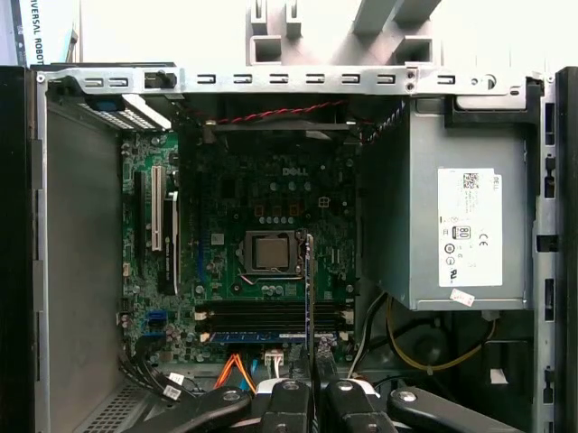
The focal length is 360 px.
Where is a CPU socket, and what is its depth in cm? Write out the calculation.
Pixel: (269, 252)
Edges: (239, 253), (298, 253)
Size in pixels = 298 - 239 = 59 px
Actual size: about 6.1 cm
Depth = focal length * actual size / size in pixels = 360 * 6.1 / 59 = 37.2 cm
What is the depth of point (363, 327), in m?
0.374
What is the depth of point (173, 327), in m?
0.374
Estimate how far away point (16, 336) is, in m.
0.217
